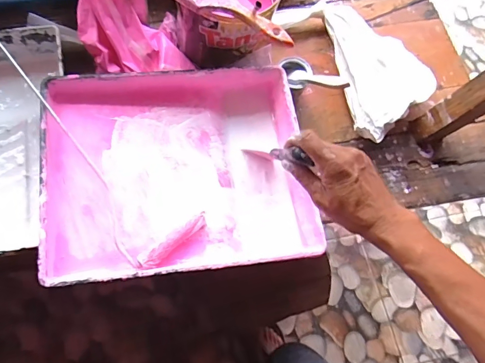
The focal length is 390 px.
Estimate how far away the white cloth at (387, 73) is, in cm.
63.7
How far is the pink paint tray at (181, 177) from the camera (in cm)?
54.5
